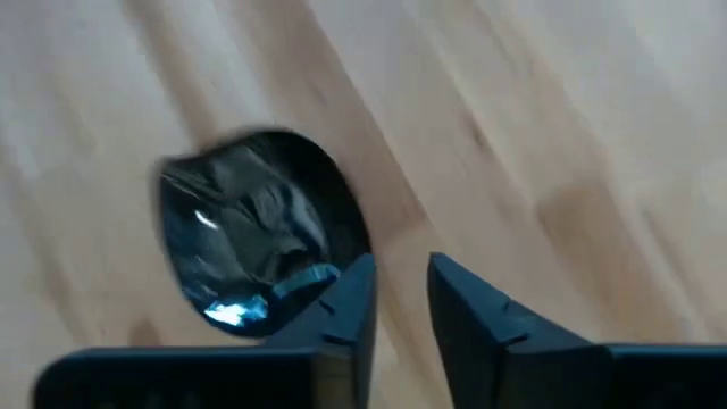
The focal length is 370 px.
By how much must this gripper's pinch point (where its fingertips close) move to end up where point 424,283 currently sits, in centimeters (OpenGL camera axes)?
(1.5, -1.9, -6.7)

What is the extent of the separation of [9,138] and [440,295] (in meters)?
0.24

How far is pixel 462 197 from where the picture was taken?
17.9 cm

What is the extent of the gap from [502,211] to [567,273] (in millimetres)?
41

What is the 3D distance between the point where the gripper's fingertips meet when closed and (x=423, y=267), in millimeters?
71

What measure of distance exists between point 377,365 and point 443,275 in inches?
4.15

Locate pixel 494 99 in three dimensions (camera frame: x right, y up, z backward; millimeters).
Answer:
(62, 53, -183)

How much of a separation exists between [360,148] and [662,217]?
0.15 meters

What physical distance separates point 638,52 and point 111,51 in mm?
275

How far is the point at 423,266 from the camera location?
0.18 m

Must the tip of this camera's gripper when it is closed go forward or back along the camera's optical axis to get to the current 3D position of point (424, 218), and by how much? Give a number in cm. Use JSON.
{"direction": "forward", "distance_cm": 7.0}

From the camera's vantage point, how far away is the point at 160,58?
19.6 centimetres

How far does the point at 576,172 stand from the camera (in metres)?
0.18

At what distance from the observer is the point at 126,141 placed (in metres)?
0.19

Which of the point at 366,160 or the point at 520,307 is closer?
the point at 520,307

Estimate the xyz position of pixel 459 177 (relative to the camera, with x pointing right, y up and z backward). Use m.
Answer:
(0.043, 0.013, -0.180)

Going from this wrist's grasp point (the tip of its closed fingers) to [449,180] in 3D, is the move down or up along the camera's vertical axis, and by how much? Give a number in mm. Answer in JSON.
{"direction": "up", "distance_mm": 31}

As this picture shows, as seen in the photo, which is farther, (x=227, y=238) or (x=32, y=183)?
(x=32, y=183)

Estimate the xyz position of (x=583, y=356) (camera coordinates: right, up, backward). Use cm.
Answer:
(2.4, -1.7, -4.0)

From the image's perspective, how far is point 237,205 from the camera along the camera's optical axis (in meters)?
0.17

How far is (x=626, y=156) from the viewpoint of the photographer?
0.18 m

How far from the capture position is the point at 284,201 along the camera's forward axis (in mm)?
165

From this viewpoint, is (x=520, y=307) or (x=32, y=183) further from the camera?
(x=32, y=183)

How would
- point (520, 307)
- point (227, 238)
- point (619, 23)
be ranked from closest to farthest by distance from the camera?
point (520, 307) → point (227, 238) → point (619, 23)

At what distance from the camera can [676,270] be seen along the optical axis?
0.559ft

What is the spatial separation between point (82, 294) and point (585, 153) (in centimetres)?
26.2

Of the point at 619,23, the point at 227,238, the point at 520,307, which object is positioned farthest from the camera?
the point at 619,23
